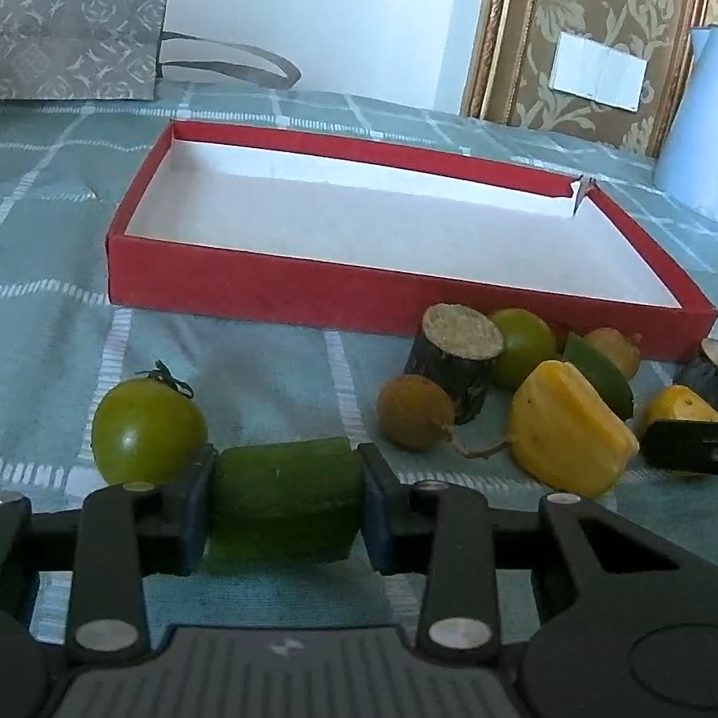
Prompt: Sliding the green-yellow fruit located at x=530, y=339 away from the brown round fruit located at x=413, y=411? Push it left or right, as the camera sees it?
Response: right

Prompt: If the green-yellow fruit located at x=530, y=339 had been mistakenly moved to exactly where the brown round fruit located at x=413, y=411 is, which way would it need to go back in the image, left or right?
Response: right

